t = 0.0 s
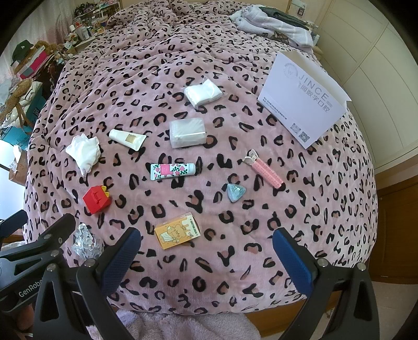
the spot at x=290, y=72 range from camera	0.264 m
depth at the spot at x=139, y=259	0.303 m
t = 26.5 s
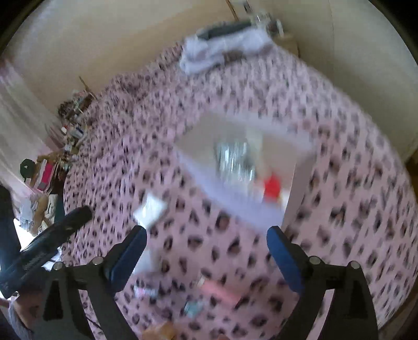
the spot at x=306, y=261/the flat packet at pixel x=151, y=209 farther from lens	the flat packet at pixel x=151, y=209
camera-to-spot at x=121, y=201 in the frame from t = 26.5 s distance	0.500 m
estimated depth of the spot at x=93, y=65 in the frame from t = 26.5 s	0.974 m
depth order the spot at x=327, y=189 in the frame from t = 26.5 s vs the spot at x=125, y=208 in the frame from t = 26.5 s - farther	the spot at x=125, y=208 in the frame from t = 26.5 s
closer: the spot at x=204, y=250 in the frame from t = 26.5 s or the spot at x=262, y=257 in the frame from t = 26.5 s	the spot at x=262, y=257 in the frame from t = 26.5 s
